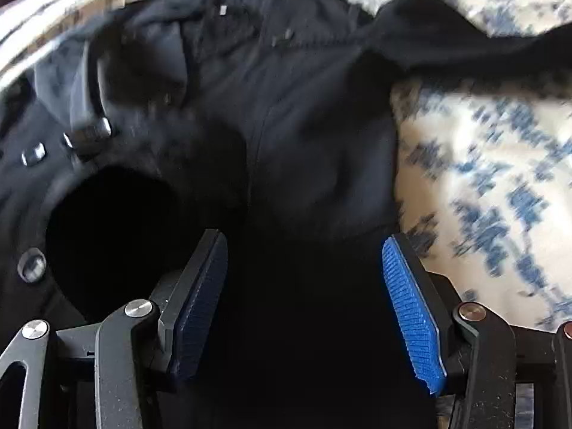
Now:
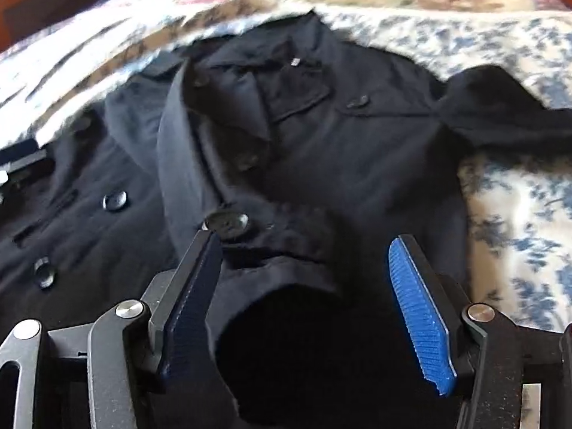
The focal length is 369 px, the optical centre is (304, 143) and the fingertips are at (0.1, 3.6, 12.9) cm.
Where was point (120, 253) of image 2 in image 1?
[30, 203]
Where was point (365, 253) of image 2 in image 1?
[273, 177]
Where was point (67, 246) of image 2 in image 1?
out of view
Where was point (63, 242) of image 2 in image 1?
out of view
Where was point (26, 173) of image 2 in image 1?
out of view
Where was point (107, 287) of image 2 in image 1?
[17, 238]
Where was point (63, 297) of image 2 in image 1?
out of view
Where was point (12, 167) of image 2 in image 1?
out of view
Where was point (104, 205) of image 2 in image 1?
[23, 161]
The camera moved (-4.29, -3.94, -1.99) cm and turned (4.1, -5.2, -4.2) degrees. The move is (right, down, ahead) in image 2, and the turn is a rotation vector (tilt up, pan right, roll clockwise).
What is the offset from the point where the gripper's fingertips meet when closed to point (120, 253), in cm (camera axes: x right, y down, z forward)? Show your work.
In image 1: (30, 203)
Lens distortion: too large to triangulate
Depth by eye ≈ 24.9 cm
Right of the camera ≈ -14.1 cm
Down from the camera ≈ 8.5 cm
From the fingertips = (right, down, depth) - fingertips = (-14.1, 8.5, 24.9) - (0.1, 3.6, 12.9) = (-14.2, 4.9, 12.0) cm
Between the fingers? no
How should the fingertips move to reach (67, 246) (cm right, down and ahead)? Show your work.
In image 1: out of view, so can't triangulate
Depth by eye ≈ 24.8 cm
Right of the camera ≈ -19.3 cm
Down from the camera ≈ 8.4 cm
From the fingertips = (right, down, depth) - fingertips = (-19.3, 8.4, 24.8) - (0.1, 3.6, 12.9) = (-19.4, 4.8, 11.9) cm
Between the fingers? no
